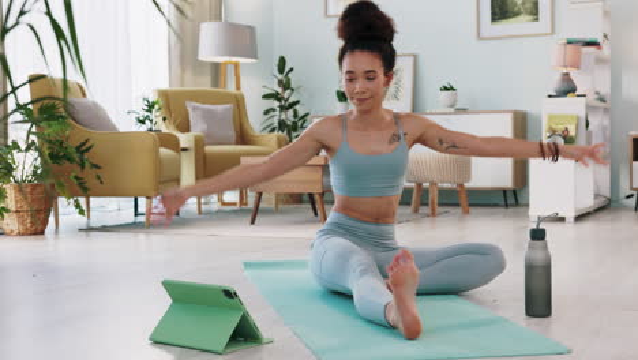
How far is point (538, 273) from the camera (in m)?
2.09
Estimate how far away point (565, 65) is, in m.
5.44
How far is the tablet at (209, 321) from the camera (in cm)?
184.7
